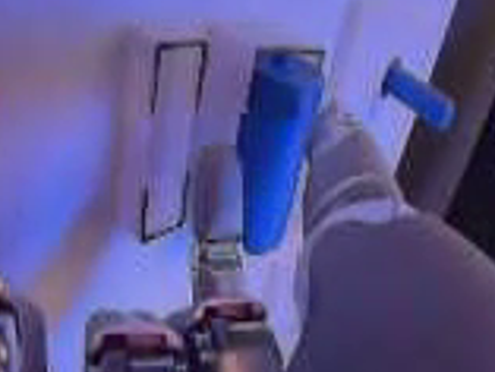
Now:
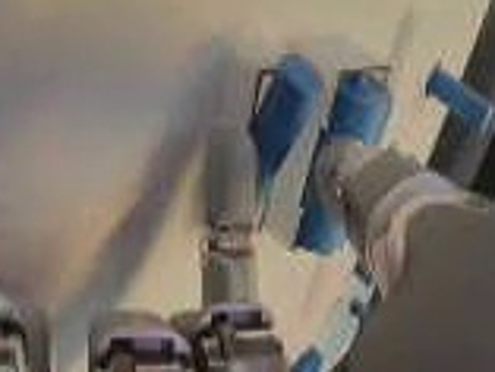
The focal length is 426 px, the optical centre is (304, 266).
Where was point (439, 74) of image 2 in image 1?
[398, 72]
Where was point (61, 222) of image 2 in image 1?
out of view
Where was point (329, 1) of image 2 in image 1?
out of view
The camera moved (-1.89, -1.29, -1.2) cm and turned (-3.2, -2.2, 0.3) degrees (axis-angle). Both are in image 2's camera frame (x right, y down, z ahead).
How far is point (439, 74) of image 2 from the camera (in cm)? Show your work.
Same point in image 1: (398, 72)
Lens distortion: too large to triangulate
Depth ≈ 24.4 cm
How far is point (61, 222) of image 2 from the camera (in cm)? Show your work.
Same point in image 1: out of view, so can't triangulate
Depth ≈ 9.9 cm
